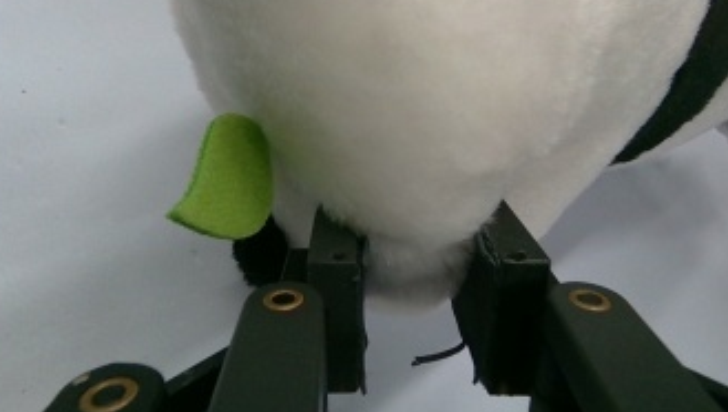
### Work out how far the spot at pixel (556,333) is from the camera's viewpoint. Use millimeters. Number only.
68

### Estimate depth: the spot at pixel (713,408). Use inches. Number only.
2.0

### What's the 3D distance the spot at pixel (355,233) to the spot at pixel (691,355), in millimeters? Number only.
181

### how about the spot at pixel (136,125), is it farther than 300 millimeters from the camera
Nope.

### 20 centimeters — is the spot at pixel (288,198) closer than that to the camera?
Yep.

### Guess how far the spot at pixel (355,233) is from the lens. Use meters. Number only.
0.087

